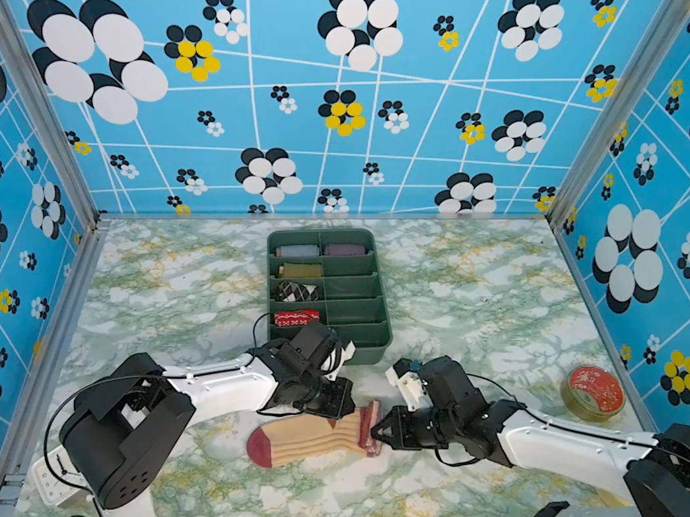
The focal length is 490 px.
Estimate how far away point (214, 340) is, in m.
1.005
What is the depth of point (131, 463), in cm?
45.9
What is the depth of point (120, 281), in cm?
110.2
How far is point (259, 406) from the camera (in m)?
0.640
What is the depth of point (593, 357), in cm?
97.5
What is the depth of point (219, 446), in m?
0.873
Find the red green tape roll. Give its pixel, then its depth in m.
(597, 389), 0.895 m
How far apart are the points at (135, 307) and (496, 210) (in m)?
0.917
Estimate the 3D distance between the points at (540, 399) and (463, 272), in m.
0.317
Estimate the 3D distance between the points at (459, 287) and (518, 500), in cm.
43.9
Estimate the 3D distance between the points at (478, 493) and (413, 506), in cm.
11.5
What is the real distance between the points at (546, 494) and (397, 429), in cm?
29.4
